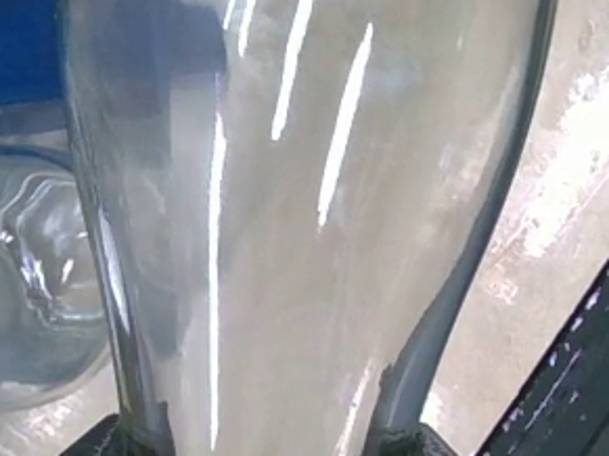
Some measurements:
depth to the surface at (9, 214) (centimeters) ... 27.8
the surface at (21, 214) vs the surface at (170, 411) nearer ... surface at (170, 411)
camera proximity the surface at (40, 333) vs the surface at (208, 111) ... surface at (208, 111)
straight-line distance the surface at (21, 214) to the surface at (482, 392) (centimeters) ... 25.4
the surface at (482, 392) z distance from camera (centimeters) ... 44.1
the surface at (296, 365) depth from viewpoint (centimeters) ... 13.1
